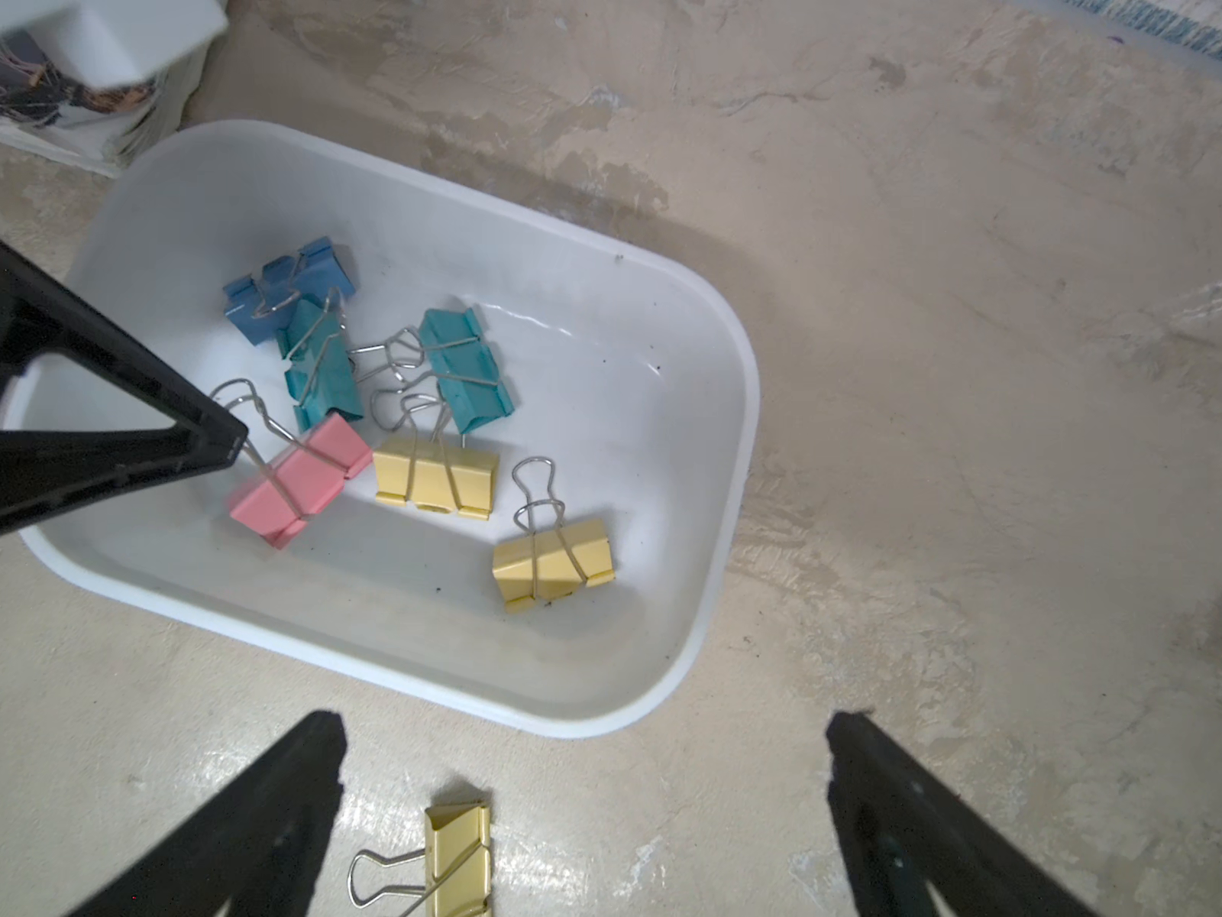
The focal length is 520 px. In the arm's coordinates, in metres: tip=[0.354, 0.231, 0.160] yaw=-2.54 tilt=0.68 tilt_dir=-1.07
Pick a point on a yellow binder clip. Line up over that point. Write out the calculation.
Yellow binder clip: at (547, 562)
Where the gripper would land: (562, 643)
Error right in the image ~ -0.008 m
Error up in the image ~ 0.034 m
Image right, in the arm's axes = (cos(yaw), sin(yaw)) = (cos(-2.54), sin(-2.54)) = (-0.824, -0.566)
Image up, in the arm's axes = (-sin(yaw), cos(yaw)) = (0.566, -0.824)
Move = error right * image right + error up * image up = -0.008 * (-0.824, -0.566) + 0.034 * (0.566, -0.824) = (0.026, -0.023) m
Target = tip + move = (0.354, 0.231) + (0.026, -0.023) = (0.380, 0.208) m
Length of the move = sqrt(0.026**2 + (-0.023)**2) = 0.035 m
Lined up before the move (within 0.02 m)? 0.035 >= 0.02, so no
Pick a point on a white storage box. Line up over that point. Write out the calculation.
White storage box: at (619, 341)
Where the gripper would land: (562, 643)
Error right in the image ~ 0.024 m
Error up in the image ~ 0.133 m
Image right, in the arm's axes = (cos(yaw), sin(yaw)) = (cos(-2.54), sin(-2.54)) = (-0.824, -0.566)
Image up, in the arm's axes = (-sin(yaw), cos(yaw)) = (0.566, -0.824)
Move = error right * image right + error up * image up = 0.024 * (-0.824, -0.566) + 0.133 * (0.566, -0.824) = (0.056, -0.123) m
Target = tip + move = (0.354, 0.231) + (0.056, -0.123) = (0.410, 0.108) m
Length of the move = sqrt(0.056**2 + (-0.123)**2) = 0.135 m
Lined up before the move (within 0.02 m)? 0.135 >= 0.02, so no
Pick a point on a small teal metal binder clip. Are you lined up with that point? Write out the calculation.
Small teal metal binder clip: at (450, 332)
Where the gripper would land: (562, 643)
Error right in the image ~ -0.058 m
Error up in the image ~ 0.134 m
Image right, in the arm's axes = (cos(yaw), sin(yaw)) = (cos(-2.54), sin(-2.54)) = (-0.824, -0.566)
Image up, in the arm's axes = (-sin(yaw), cos(yaw)) = (0.566, -0.824)
Move = error right * image right + error up * image up = -0.058 * (-0.824, -0.566) + 0.134 * (0.566, -0.824) = (0.124, -0.078) m
Target = tip + move = (0.354, 0.231) + (0.124, -0.078) = (0.478, 0.153) m
Length of the move = sqrt(0.124**2 + (-0.078)**2) = 0.146 m
Lined up (within 0.02 m)? 0.146 >= 0.02, so no
